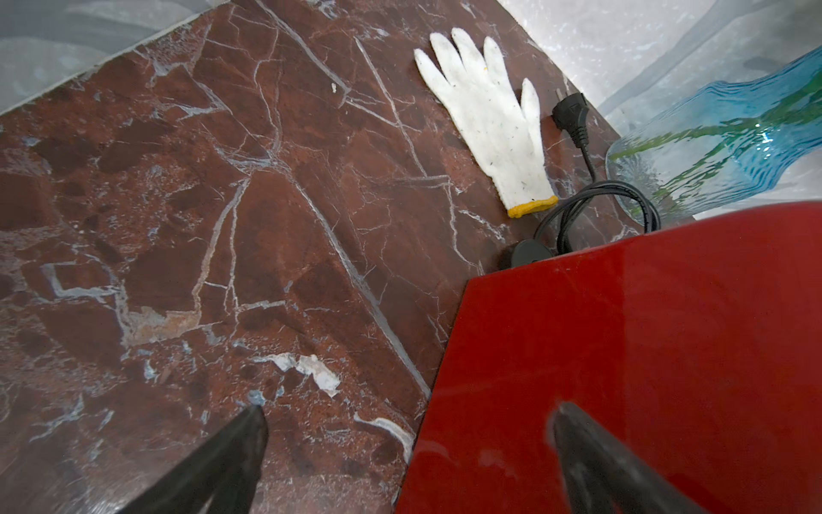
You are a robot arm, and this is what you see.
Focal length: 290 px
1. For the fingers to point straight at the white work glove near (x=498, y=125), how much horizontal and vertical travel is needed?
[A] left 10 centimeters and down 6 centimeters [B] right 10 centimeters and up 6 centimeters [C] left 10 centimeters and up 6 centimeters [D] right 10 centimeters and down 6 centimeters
[B]
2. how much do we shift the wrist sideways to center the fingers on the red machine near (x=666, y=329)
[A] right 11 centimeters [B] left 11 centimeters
[A]
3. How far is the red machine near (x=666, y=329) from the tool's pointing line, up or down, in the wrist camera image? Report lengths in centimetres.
Up 1 centimeter
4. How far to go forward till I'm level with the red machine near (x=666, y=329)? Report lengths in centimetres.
3 centimeters
